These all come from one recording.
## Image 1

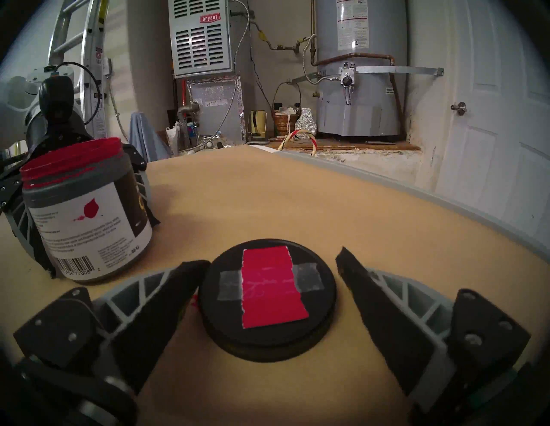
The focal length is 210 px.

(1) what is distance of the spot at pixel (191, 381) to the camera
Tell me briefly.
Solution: About 2.9 inches from the camera.
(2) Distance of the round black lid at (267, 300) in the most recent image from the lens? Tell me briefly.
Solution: Its depth is about 3.6 inches.
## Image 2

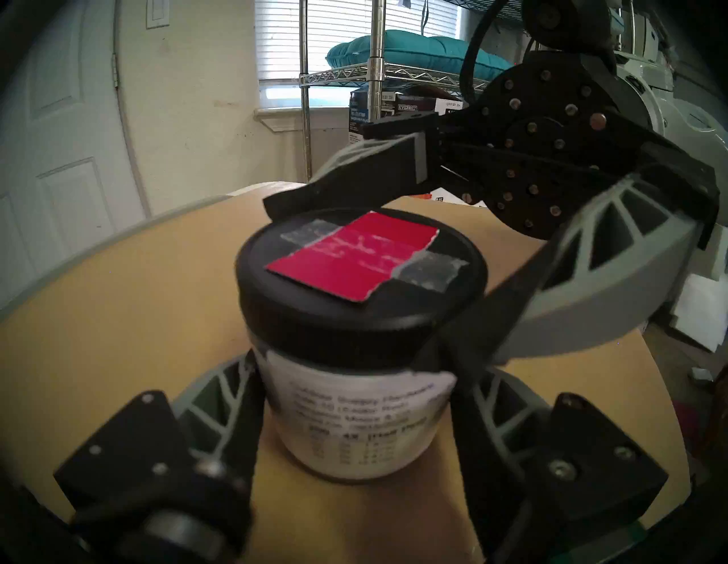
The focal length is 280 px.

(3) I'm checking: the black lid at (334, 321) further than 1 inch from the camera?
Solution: yes
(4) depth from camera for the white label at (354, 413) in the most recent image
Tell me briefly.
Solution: Roughly 2.8 inches.
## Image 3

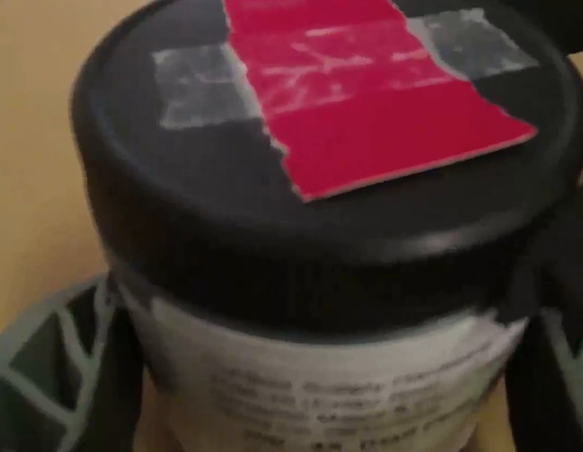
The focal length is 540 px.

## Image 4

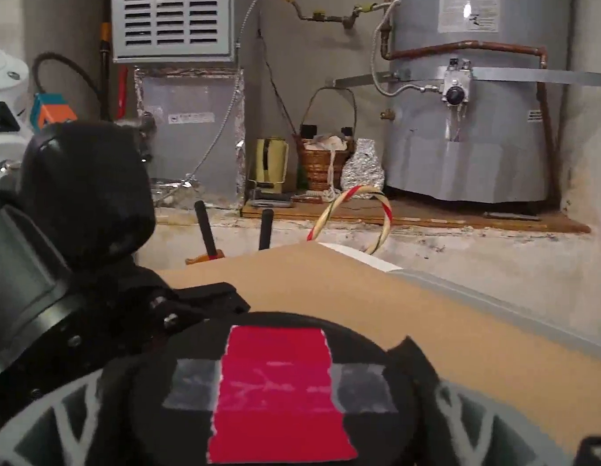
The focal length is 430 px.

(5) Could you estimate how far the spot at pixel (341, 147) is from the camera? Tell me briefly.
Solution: Close to 61.8 inches.
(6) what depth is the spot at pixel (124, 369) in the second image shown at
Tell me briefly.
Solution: 5.0 inches, roughly.
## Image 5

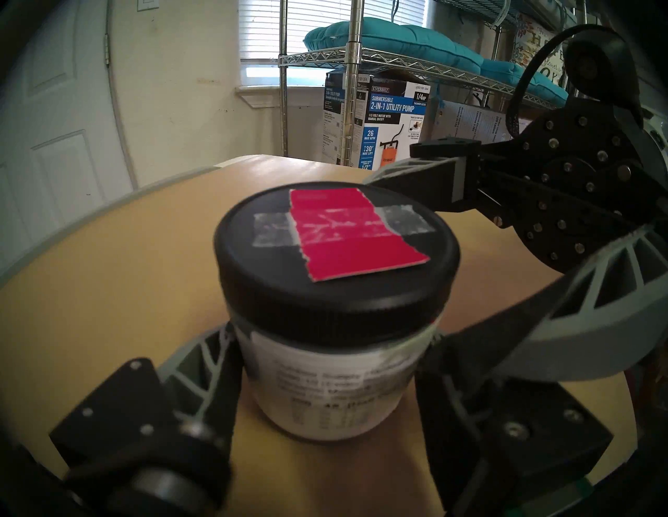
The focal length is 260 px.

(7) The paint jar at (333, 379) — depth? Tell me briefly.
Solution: I'd estimate 2.6 inches.
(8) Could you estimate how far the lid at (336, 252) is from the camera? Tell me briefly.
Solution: Depth: 2.6 inches.
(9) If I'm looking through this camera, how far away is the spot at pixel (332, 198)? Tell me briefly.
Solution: Roughly 3.4 inches.
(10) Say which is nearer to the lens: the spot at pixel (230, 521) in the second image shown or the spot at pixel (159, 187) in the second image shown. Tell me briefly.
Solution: The spot at pixel (230, 521) in the second image shown, I think.
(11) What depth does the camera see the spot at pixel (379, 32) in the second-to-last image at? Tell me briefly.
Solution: Somewhere near 60.1 inches.
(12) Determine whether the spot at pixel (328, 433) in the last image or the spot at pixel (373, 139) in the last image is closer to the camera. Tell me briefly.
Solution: The spot at pixel (328, 433) in the last image is in front.
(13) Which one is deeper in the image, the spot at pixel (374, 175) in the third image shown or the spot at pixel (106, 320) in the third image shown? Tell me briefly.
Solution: It would be the spot at pixel (106, 320) in the third image shown.
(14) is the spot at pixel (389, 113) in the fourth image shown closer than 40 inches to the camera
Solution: no
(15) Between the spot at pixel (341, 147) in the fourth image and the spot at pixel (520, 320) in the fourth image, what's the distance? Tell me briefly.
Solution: Roughly 52.1 inches in a straight line.
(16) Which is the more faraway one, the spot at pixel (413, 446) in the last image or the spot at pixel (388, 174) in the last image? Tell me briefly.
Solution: The spot at pixel (388, 174) in the last image is further.
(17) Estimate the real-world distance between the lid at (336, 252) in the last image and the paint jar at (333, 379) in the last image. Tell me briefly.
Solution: Just about 1.4 inches.
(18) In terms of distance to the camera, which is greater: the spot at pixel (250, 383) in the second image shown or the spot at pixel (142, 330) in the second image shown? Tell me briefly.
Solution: The spot at pixel (142, 330) in the second image shown is further.
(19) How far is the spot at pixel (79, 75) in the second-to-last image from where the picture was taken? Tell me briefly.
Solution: Looks like 57.4 inches.
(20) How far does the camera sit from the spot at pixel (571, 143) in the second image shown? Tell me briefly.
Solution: Depth: 3.9 inches.
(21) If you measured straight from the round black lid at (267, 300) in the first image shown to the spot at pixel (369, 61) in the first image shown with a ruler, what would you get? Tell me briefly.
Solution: Around 57.9 inches, point to point.
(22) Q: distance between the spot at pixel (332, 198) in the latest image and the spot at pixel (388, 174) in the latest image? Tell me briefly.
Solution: That's roughly 2.0 inches.
